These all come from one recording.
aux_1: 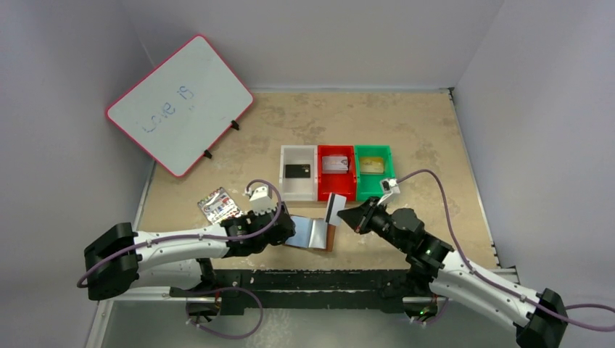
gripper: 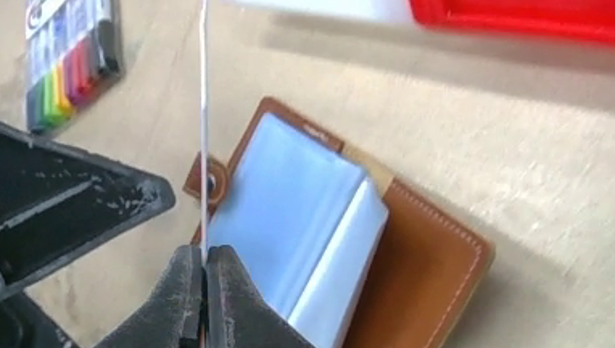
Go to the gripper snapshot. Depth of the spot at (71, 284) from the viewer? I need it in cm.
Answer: 42.7
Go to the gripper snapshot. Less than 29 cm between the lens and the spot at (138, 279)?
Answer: No
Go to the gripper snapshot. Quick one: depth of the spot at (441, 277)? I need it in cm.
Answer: 23.3
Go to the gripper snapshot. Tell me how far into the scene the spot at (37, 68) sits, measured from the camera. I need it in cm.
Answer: 48.5
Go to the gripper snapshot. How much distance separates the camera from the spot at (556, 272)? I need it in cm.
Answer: 23.7
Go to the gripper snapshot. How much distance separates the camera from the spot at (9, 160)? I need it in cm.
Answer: 25.2
